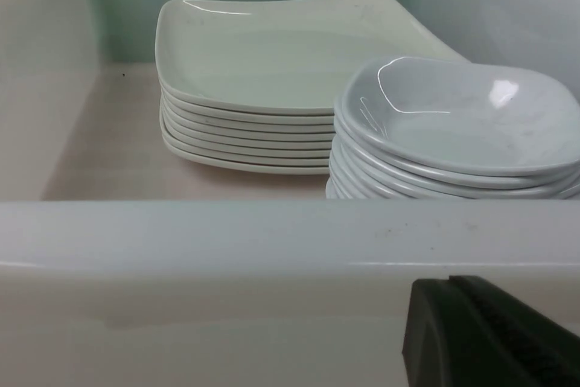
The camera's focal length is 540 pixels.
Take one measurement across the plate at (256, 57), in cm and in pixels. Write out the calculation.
Real size ≈ 23.5 cm
Edges: (155, 61), (451, 49)
Size in the image = √((451 − 155)² + (61 − 49)²) = 296 px
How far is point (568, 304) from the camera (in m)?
0.14
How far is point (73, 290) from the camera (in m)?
0.14
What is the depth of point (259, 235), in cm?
13.8
